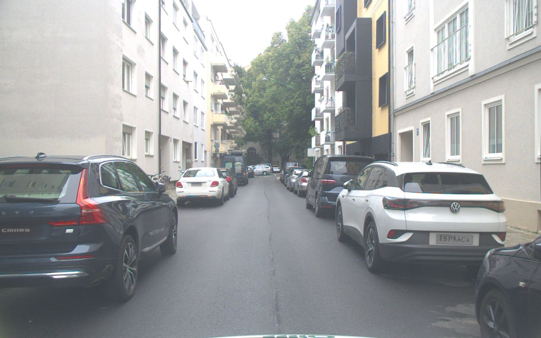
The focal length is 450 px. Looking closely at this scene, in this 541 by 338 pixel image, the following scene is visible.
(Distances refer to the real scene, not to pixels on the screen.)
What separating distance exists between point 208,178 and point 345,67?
10771 millimetres

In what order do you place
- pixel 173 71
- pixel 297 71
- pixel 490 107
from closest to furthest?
pixel 490 107
pixel 173 71
pixel 297 71

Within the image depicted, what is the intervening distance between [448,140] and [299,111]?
39.3m

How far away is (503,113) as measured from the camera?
11239 mm

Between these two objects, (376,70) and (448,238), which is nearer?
(448,238)

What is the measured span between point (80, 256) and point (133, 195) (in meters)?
1.49

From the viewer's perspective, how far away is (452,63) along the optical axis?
553 inches

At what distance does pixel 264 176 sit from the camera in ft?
197

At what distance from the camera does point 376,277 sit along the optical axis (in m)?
6.17

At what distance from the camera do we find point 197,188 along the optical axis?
1744cm

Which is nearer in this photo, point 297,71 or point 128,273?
point 128,273

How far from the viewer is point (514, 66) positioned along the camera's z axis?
34.7 feet

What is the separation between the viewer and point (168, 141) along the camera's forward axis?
28083mm

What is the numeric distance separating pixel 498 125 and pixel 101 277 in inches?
408

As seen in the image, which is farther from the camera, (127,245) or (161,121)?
(161,121)

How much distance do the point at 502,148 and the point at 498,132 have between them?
398 mm

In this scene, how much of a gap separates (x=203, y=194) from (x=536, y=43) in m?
11.8

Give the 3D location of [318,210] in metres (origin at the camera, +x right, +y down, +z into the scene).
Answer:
(1.37, 1.35, 14.41)

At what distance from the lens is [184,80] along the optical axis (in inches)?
1283

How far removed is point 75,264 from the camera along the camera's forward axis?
445cm

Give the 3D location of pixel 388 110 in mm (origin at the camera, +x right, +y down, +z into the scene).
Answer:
(5336, -2499, 21275)

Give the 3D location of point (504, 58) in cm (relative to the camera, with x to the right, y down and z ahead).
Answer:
(562, -251, 1115)

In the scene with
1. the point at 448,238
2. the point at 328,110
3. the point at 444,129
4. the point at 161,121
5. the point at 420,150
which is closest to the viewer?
the point at 448,238
